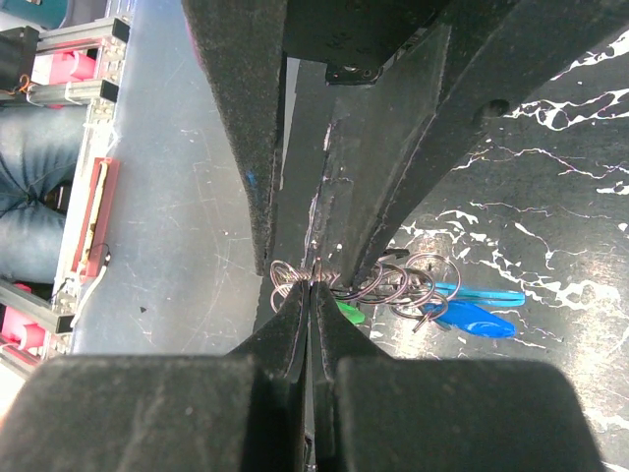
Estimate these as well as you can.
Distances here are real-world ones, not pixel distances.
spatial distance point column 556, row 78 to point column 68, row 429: 42.9 cm.
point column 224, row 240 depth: 52.2 cm.
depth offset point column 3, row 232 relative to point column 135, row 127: 17.7 cm.
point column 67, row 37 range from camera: 74.2 cm.
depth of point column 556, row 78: 34.7 cm.
